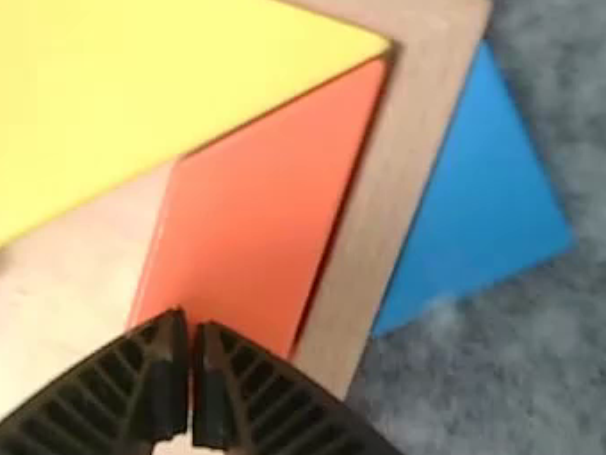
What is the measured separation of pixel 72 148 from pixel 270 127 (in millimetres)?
30

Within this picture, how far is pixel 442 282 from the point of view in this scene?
127 millimetres

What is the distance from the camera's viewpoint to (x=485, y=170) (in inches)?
4.88

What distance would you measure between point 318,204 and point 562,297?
0.045 meters

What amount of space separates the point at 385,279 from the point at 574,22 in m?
0.049

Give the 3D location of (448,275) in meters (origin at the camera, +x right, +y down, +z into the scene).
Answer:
(0.022, 0.007, 0.127)

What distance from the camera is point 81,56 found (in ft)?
0.375

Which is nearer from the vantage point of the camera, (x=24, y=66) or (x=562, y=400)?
(x=24, y=66)

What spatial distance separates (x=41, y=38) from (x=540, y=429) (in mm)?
103

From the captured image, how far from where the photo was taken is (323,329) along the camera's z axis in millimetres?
126

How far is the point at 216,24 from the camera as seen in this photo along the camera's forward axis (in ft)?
0.376

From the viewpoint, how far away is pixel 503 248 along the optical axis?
127mm

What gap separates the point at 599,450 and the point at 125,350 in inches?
3.32

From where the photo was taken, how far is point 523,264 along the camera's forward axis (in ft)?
0.417

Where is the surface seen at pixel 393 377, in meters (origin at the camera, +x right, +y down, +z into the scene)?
(0.015, 0.025, 0.140)

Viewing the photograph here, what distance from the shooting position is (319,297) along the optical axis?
125 mm

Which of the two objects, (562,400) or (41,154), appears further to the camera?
(562,400)

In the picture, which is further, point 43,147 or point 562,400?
point 562,400

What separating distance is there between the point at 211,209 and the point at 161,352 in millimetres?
23

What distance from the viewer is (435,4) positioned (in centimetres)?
11.7

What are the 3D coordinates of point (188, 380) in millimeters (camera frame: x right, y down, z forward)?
(-17, 23, 119)
